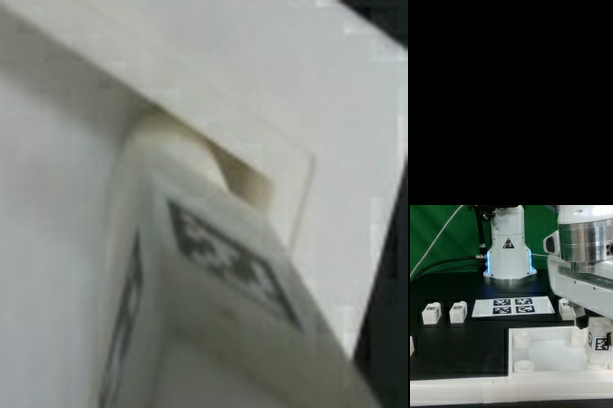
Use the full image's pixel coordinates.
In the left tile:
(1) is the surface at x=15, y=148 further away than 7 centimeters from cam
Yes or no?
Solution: Yes.
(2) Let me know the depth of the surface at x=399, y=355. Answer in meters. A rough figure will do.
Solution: Somewhere near 0.17 meters.
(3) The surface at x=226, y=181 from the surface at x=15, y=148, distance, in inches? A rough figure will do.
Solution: Roughly 2 inches in a straight line.
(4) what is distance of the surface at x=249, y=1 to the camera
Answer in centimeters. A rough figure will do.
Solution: 12 centimeters or so.
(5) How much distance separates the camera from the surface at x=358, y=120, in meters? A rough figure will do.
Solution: That's 0.13 meters.
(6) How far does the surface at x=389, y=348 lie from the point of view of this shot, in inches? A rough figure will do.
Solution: Estimated at 7 inches.
